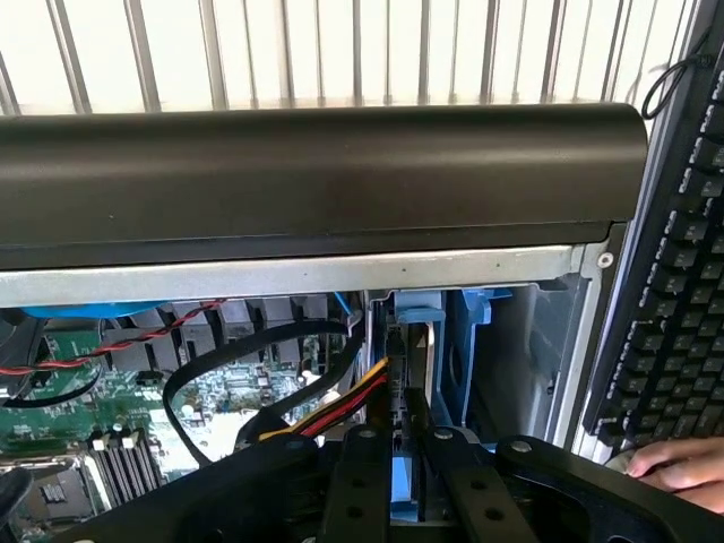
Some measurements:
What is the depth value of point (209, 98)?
10.4 inches.
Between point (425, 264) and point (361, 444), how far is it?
2.1 inches.
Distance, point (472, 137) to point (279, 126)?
2.0 inches.
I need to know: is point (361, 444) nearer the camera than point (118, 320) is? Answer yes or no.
Yes.
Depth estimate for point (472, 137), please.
4.7 inches.
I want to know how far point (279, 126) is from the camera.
4.6 inches.
